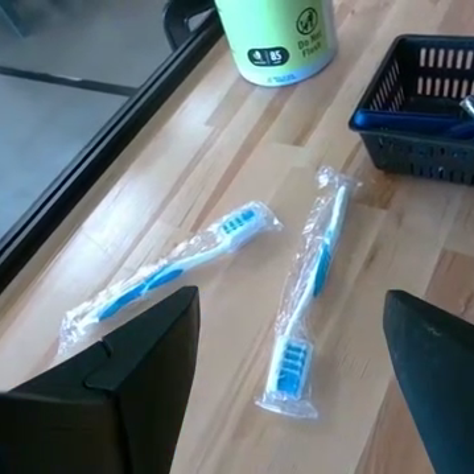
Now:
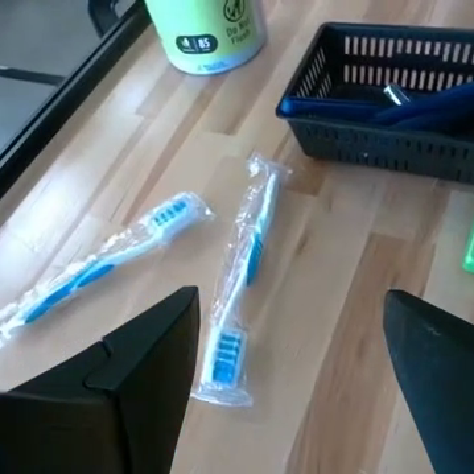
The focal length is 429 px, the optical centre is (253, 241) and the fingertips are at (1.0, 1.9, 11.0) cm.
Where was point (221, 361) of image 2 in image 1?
[286, 371]
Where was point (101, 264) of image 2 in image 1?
[170, 268]
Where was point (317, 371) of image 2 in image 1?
[385, 386]
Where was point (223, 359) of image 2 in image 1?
[289, 370]
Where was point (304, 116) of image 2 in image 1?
[376, 129]
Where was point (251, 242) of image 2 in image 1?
[319, 253]
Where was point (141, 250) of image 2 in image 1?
[209, 256]
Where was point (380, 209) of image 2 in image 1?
[455, 225]
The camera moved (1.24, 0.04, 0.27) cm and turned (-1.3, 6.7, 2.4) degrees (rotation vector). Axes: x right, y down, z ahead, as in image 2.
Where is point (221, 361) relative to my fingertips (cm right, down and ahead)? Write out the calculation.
Match in image 1: (286, 371)
Lens distortion: small
Without the rotation = (286, 371) rotated by (1.3, -6.7, -2.4) degrees = (241, 360)
Disparity in x = 241 - 221 = 20 px
Pixels from centre = 241 - 253 = -12 px
Depth = (focal length * move right - pixels from centre * move ahead) / disparity = (429 * 1.24 - (-12) * 0.27) / 20 = (531.96 - (-3.24)) / 20 = 535.2 / 20 = 26.8 cm
Right of the camera = (x - centre x) * depth / focal length = (221 - 253) * 26.8 / 429 = -2.0 cm
Down from the camera = (y - centre y) * depth / focal length = (361 - 241) * 26.8 / 429 = 7.5 cm
From the fingertips = (right, down, depth) - fingertips = (-2.0, 7.5, 26.8) - (1.0, 1.9, 11.0) = (-3.0, 5.6, 15.8) cm
Between the fingers? no
